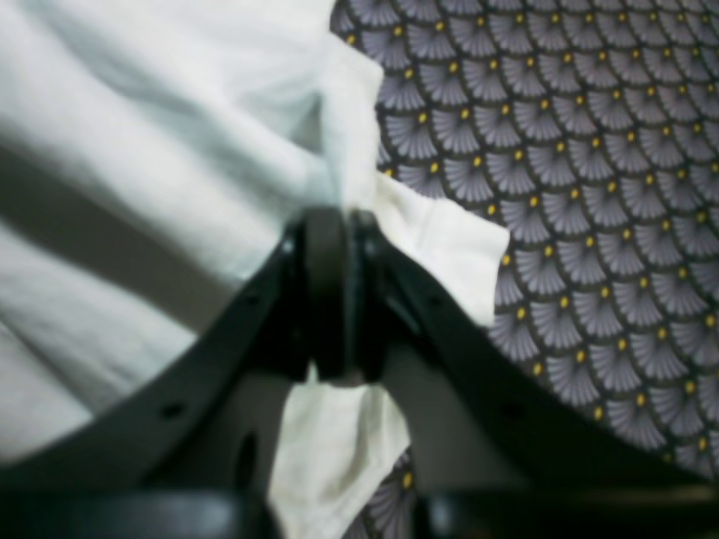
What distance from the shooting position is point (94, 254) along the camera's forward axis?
0.156 metres

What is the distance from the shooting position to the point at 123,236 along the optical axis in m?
0.157

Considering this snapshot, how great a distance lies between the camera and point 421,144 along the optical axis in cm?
22.3

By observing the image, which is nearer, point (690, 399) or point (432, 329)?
point (432, 329)

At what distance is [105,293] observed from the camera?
0.507ft

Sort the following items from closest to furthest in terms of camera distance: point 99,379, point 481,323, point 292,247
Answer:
point 292,247, point 99,379, point 481,323

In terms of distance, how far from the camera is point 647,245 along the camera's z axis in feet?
0.802

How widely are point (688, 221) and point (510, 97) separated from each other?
0.133m

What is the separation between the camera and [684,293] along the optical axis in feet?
0.800

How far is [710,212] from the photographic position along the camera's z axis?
260 mm

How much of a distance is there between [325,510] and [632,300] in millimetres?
198

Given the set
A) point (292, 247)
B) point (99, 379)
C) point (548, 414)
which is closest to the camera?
point (548, 414)

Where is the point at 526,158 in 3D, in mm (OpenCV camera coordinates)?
(95, -63, 237)

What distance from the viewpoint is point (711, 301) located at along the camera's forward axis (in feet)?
0.811

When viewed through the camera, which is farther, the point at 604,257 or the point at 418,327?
the point at 604,257

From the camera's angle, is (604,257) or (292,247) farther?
(604,257)

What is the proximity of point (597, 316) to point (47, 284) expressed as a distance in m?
0.259

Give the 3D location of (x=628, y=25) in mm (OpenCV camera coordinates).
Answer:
(180, -164, 278)

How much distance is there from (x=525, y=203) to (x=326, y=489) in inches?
6.95

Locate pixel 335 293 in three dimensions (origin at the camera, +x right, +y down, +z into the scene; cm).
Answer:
(-0.5, 0.5, 9.3)

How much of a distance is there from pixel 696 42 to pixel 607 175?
0.144 metres

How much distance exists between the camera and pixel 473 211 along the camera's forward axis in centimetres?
22.3

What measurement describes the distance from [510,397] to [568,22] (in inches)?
11.51
